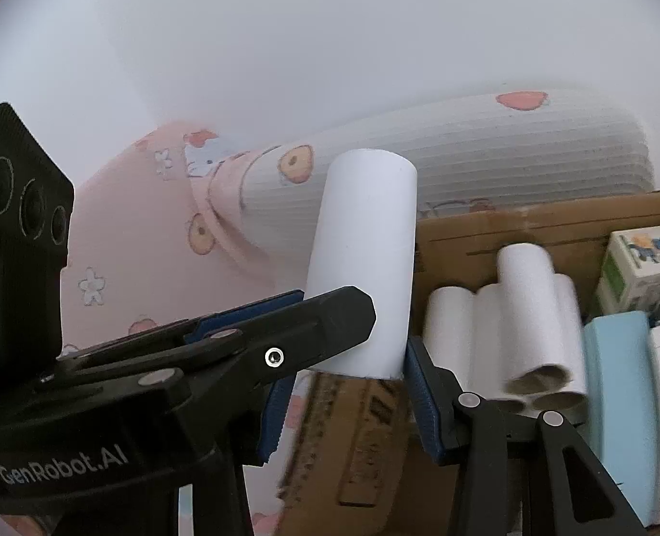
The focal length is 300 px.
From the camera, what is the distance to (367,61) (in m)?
0.362

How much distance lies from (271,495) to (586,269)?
425 mm

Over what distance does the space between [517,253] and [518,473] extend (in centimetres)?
16.6

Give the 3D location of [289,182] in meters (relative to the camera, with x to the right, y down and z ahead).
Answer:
(-0.050, -0.106, 0.354)

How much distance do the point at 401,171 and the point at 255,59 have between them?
392 millimetres

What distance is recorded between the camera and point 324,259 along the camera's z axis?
0.396 ft

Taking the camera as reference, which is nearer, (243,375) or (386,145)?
(243,375)

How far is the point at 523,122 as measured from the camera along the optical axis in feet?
0.733

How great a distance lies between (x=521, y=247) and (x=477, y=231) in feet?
0.136

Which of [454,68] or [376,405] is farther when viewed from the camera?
[454,68]

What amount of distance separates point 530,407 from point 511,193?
21.2 centimetres

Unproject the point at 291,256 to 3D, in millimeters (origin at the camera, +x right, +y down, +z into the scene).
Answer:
(-56, -17, 422)

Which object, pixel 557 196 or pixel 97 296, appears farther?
pixel 97 296

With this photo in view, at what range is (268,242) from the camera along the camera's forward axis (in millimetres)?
409

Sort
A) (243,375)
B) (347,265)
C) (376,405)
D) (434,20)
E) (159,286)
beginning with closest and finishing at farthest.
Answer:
(243,375), (347,265), (376,405), (434,20), (159,286)

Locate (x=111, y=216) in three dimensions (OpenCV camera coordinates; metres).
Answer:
(-0.375, -0.086, 0.397)

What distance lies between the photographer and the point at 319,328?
85 mm

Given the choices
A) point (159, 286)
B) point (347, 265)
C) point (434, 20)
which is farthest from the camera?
point (159, 286)

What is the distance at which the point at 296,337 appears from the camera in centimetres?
7.8

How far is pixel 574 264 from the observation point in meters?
0.193

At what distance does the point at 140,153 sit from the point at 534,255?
597 mm

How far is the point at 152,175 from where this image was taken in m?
0.444

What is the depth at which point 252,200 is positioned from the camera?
1.220ft
